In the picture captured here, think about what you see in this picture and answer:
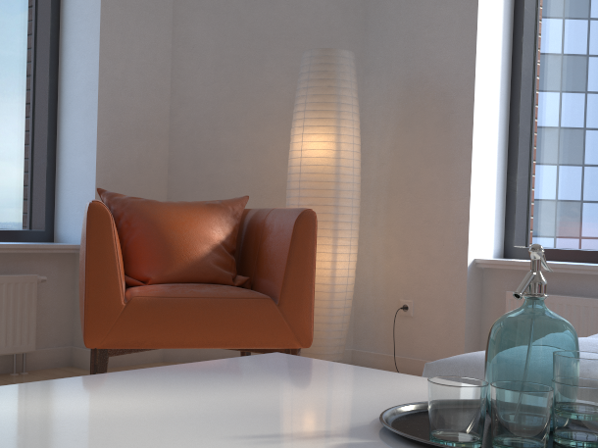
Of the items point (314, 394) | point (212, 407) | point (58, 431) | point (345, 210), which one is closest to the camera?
point (58, 431)

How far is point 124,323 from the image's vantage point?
3.11 metres

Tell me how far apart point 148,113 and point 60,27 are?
24.3 inches

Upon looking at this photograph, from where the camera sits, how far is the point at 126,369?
4.18 metres

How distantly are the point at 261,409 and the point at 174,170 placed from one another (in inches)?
129

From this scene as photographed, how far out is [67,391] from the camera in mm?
1371

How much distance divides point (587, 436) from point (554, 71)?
349cm

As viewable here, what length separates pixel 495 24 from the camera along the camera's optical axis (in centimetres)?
424

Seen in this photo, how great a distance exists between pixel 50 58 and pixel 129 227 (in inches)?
49.9

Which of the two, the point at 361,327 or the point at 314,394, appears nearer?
the point at 314,394

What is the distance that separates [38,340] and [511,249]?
234 centimetres

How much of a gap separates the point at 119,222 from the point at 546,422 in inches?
107

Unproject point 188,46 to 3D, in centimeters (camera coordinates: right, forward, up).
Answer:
(-57, 447, 91)

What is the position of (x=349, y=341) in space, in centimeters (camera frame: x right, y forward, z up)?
(26, 453, -61)

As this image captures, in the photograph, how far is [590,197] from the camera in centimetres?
422

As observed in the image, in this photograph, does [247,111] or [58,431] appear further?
[247,111]

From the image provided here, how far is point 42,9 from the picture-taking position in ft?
14.3

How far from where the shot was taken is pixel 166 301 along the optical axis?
3165mm

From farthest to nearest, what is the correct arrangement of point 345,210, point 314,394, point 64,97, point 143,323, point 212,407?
point 64,97, point 345,210, point 143,323, point 314,394, point 212,407

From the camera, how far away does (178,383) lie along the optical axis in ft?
4.86

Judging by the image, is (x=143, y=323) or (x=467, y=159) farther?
(x=467, y=159)

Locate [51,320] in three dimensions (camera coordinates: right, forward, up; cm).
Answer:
(-119, 412, -46)

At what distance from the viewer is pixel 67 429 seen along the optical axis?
3.68 ft
